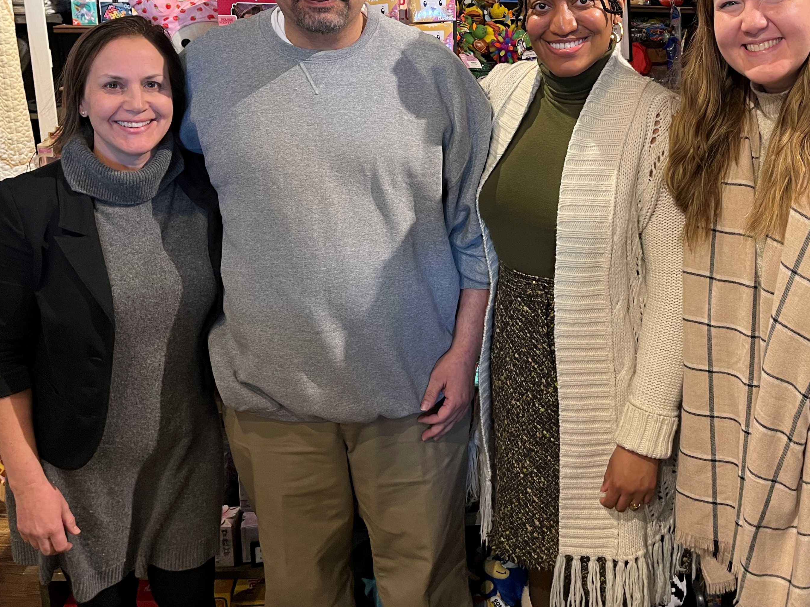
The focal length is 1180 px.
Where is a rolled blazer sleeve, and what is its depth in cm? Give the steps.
Pixel: (3, 304)
Endpoints: (3, 395), (5, 186)
Size in the image = √((5 − 3)² + (395 − 186)²) = 209 px
Real size ≈ 32.7 cm
Distance = focal length × real size / size in the image = 1180 × 32.7 / 209 = 184.6 cm
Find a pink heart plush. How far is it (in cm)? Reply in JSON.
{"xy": [172, 6], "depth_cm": 277.5}
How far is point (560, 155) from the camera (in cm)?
188.5
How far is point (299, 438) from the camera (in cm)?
192.5
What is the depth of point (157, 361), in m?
1.892
